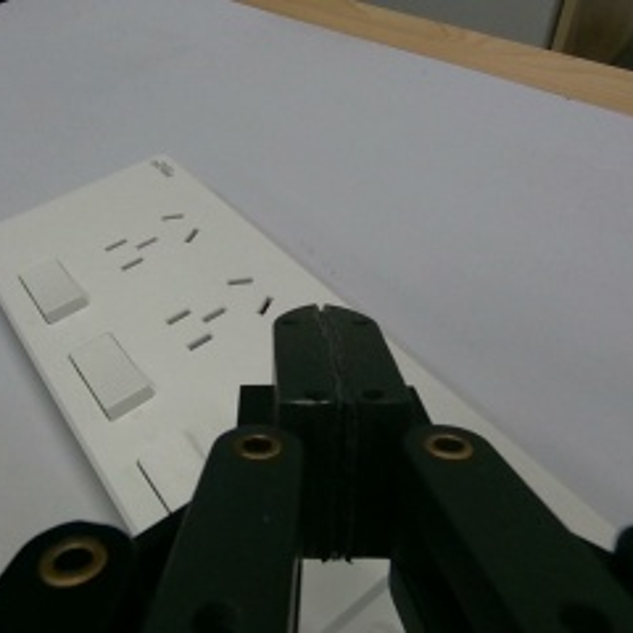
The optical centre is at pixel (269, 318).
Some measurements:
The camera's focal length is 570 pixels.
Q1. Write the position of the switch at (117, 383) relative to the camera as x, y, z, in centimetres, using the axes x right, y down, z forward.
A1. (-4.1, 1.8, 15.6)

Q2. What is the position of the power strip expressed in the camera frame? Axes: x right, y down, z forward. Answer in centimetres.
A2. (-3.9, -1.0, 18.3)

